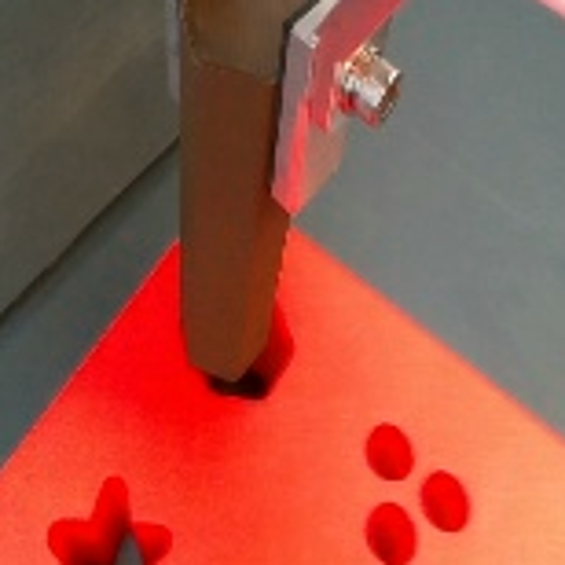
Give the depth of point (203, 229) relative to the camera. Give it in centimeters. The z-distance from the camera to point (203, 229) is 16 centimeters.
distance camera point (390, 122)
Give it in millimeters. In this image, the depth of point (390, 122) is roughly 332 millimeters.
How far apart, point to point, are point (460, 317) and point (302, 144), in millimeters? The estimated distance from point (302, 144) to point (460, 317) is 182 millimeters.
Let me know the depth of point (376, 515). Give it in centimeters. Along the camera's viewing axis, point (376, 515) is 19 centimeters out.
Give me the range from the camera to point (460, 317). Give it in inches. Looking through the camera, point (460, 317) is about 11 inches away.
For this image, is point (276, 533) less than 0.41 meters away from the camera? yes
